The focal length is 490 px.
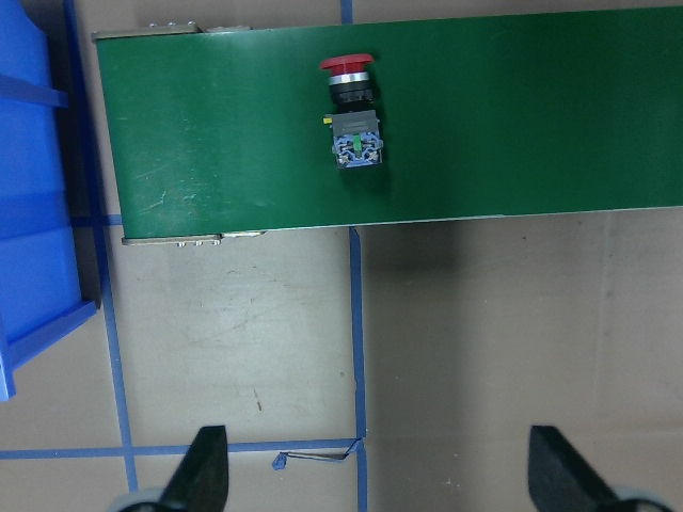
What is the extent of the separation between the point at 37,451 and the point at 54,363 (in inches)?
3.96

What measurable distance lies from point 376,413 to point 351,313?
0.108 meters

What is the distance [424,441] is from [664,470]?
25.7cm

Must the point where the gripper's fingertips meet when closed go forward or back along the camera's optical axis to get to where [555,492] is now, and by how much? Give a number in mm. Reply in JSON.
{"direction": "back", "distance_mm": 33}

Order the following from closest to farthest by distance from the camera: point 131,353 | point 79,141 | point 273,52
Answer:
1. point 273,52
2. point 79,141
3. point 131,353

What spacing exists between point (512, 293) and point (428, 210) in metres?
0.148

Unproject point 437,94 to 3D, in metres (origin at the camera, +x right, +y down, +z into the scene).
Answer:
(0.071, -0.125, 0.377)

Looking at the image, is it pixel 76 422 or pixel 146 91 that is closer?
pixel 146 91

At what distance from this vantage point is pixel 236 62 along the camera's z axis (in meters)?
0.371

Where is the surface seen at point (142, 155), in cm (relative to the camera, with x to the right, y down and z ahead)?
(-15.6, -8.0, 38.3)

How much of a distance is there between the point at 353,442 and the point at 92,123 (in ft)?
1.291

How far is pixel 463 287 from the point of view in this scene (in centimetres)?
47.6

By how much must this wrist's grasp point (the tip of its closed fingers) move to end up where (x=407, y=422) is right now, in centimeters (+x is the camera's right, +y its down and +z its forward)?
(5.1, 11.0, 34.2)

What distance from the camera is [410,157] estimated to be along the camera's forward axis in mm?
385

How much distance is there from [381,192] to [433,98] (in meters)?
0.081

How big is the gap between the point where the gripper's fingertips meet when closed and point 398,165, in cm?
26.2

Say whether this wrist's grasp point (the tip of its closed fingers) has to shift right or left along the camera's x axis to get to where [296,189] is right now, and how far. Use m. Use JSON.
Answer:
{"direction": "left", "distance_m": 0.050}

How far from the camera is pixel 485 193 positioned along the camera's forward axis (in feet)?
1.278

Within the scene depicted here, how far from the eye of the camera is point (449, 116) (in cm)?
38.0

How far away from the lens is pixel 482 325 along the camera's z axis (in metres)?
0.483

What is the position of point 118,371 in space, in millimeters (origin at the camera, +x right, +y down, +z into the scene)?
(-223, 112, 489)

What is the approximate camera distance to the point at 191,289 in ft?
1.555

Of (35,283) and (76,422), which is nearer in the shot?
(35,283)

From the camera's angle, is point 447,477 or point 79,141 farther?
point 447,477

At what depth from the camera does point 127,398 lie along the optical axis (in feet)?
1.622

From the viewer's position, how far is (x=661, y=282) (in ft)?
1.565

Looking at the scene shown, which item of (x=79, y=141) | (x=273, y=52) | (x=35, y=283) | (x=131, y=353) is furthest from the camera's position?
(x=131, y=353)
